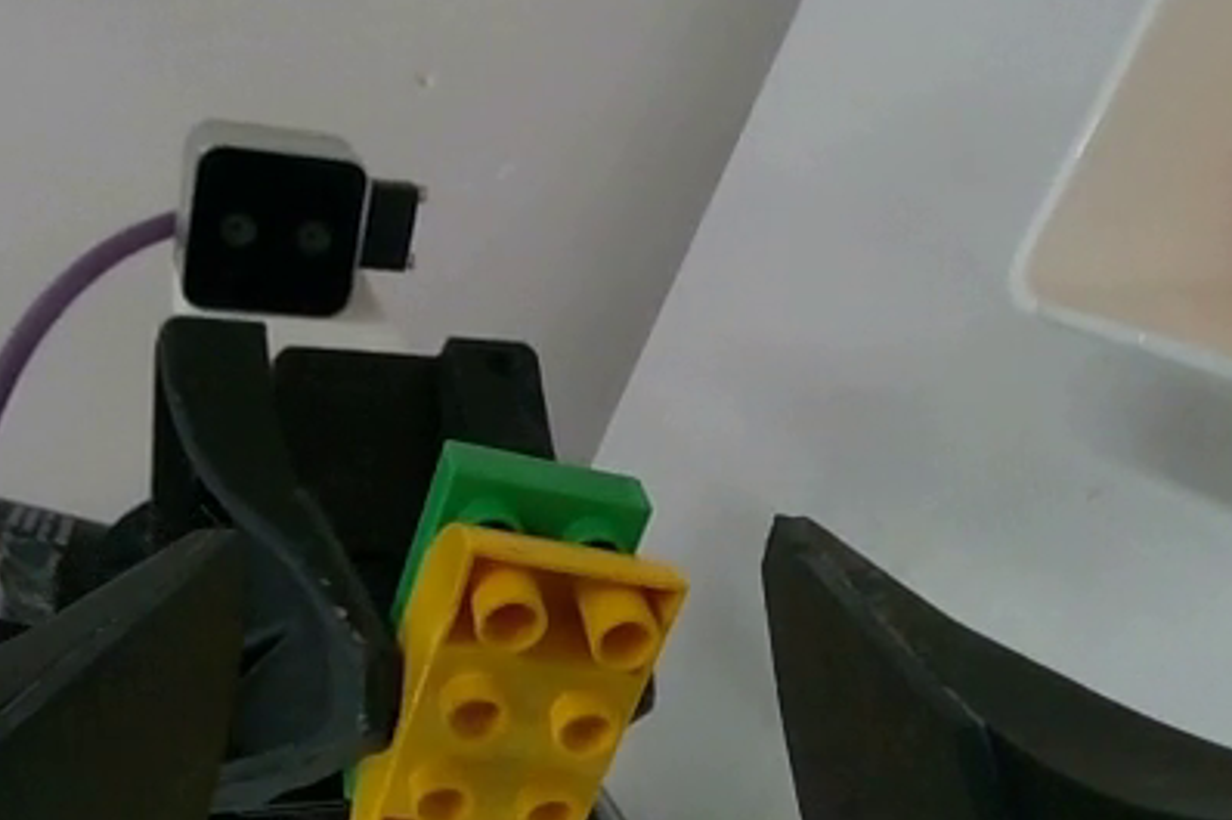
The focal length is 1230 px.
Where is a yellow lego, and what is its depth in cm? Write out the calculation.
Position in the image: (530, 635)
Edges: (405, 698), (610, 758)
Apparent size = √((610 − 405)² + (758 − 698)²) = 214 px
Actual size ≈ 2.9 cm
Distance = focal length × actual size ÷ apparent size = 1230 × 2.9 ÷ 214 = 16.7 cm
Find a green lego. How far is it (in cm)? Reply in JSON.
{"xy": [484, 487], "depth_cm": 17.6}
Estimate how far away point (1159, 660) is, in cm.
33.5
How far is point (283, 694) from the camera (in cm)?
20.6
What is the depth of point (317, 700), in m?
0.191
